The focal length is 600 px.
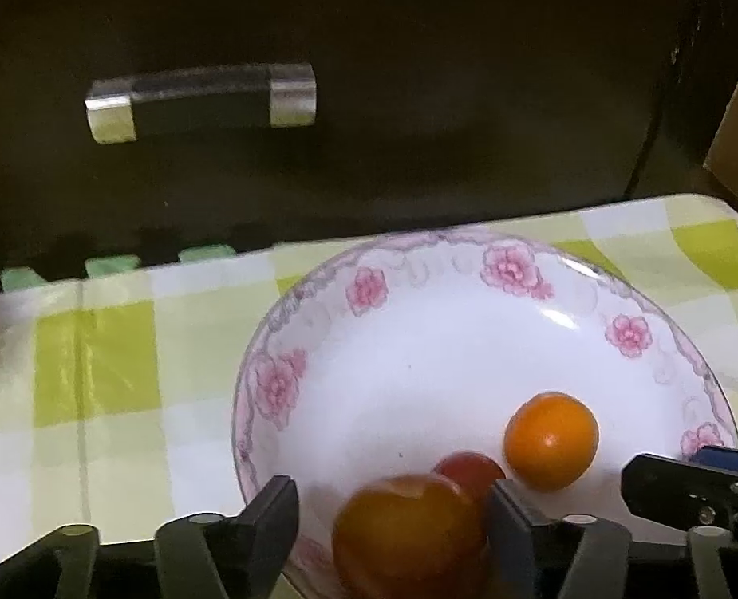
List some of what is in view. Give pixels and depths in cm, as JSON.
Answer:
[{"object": "red-brown fruit", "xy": [411, 557], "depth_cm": 14.0}]

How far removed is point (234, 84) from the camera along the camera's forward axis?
0.216 meters

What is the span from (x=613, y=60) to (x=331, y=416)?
0.690 feet

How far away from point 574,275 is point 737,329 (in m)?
0.108

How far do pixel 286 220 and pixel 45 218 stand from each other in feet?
0.382

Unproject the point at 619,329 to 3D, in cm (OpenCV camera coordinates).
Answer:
(10.7, 1.1, 23.9)

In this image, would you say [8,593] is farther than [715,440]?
No

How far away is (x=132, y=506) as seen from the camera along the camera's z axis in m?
0.190

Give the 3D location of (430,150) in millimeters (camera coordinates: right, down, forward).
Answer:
(28, -71, 275)

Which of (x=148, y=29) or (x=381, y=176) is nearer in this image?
(x=148, y=29)

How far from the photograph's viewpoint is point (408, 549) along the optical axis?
5.56 inches

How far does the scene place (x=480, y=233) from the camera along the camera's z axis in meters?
0.255

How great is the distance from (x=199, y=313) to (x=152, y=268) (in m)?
0.042

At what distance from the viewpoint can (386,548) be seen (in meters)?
0.142

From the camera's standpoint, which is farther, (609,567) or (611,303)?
(611,303)

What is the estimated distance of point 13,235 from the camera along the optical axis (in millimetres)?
249

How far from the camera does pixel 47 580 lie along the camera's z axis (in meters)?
0.076

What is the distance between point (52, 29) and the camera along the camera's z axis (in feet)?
0.631
